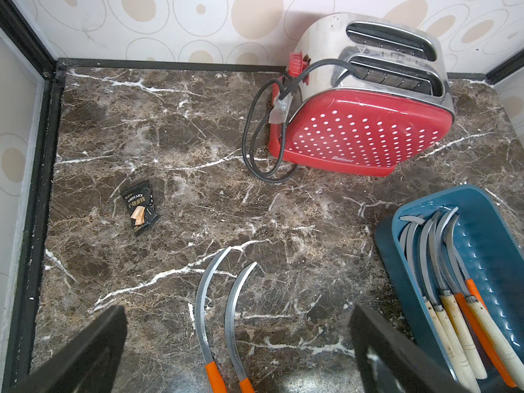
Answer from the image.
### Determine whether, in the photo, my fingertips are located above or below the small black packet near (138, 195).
The fingertips appear below the small black packet near (138, 195) in the photo.

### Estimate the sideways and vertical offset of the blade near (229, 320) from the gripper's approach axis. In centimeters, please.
It's 1.6 centimeters left and 26.6 centimeters down.

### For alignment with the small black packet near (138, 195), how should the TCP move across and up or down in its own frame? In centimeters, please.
It's 17.4 centimeters left and 10.0 centimeters down.

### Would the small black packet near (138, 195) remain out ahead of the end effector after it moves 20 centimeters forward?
yep

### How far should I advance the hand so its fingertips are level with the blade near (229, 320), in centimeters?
Estimated 18.4 centimeters.

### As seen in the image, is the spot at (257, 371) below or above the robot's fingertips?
In the image, the spot at (257, 371) is below the robot's fingertips.

